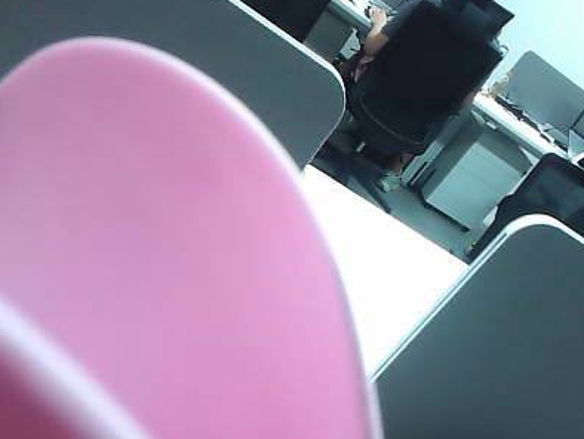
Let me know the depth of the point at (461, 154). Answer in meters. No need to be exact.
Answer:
Depth: 4.12 meters.
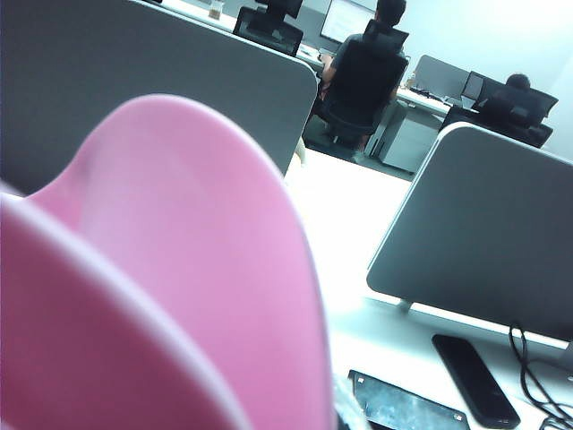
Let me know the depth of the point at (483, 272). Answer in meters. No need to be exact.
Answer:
Depth: 0.71 meters.
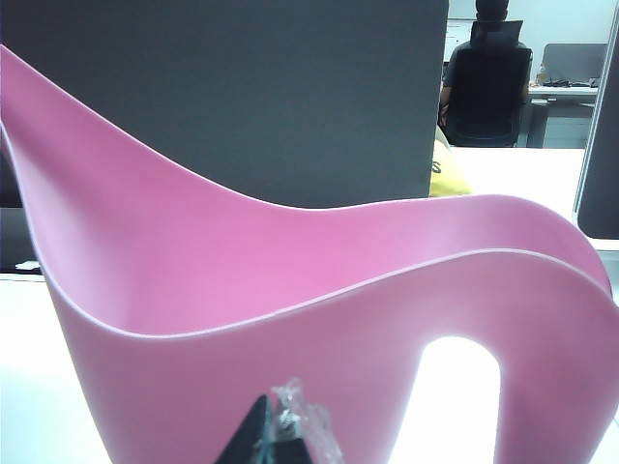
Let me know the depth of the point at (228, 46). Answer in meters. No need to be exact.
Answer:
Depth: 0.55 meters.
